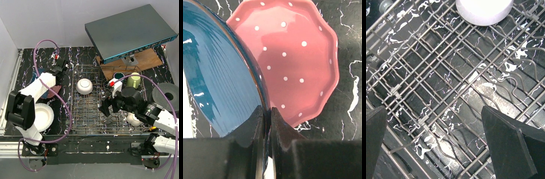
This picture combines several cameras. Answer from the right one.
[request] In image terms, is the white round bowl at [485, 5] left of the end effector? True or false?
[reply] False.
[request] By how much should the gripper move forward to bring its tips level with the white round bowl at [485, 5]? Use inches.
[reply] Around 8.2in.
